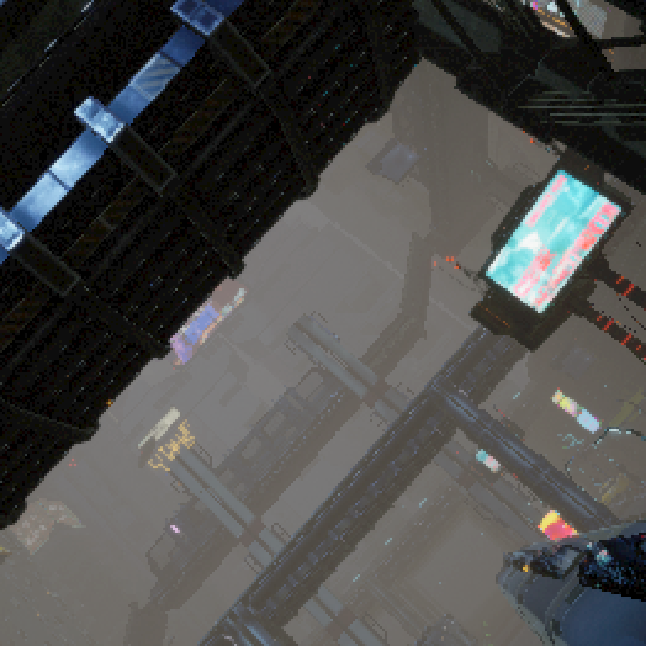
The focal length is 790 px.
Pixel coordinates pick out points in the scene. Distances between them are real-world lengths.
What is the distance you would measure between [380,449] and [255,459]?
31.0 m

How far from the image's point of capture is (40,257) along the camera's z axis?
22.9ft

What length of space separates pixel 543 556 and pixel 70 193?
39.2 feet

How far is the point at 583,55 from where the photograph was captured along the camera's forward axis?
29.9 ft

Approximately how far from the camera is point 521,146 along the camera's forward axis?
77.6 metres

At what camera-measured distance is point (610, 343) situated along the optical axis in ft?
185

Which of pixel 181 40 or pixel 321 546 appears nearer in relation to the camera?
pixel 181 40

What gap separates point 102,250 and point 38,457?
2661 mm

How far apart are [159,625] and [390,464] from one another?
36355mm

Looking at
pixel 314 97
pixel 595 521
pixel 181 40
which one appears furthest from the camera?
pixel 595 521

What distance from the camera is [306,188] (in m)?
9.42

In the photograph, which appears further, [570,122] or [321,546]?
[321,546]

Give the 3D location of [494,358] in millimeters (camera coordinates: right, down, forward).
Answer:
(7456, 1555, 35967)

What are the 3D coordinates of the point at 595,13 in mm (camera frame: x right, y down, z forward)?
(15292, -17698, 46405)

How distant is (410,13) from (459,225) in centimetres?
5799

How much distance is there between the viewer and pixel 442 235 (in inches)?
2509

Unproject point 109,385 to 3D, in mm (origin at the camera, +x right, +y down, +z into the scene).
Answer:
(-2498, 719, 8953)

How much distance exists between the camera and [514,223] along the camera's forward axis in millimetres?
15177

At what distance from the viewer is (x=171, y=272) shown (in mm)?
8336

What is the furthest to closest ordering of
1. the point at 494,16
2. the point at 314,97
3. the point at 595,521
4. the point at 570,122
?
the point at 595,521
the point at 494,16
the point at 570,122
the point at 314,97

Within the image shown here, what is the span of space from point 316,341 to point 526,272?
155ft

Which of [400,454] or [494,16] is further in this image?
[400,454]

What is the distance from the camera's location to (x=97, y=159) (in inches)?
280
